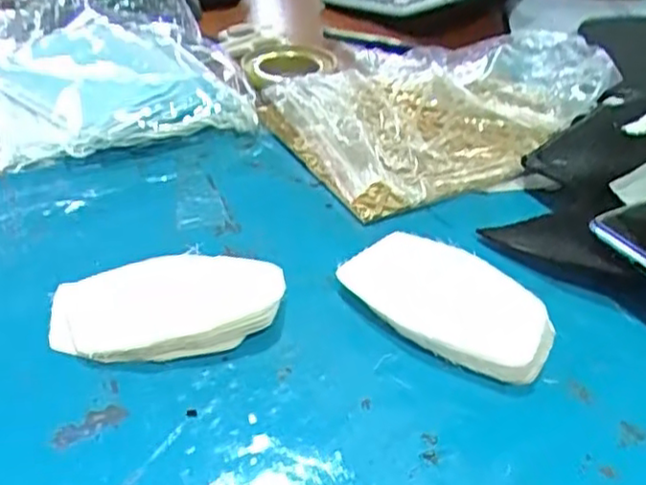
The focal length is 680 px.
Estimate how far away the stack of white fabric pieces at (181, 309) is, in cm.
31.1
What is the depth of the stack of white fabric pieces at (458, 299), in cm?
31.3
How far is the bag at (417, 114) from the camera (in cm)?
46.1
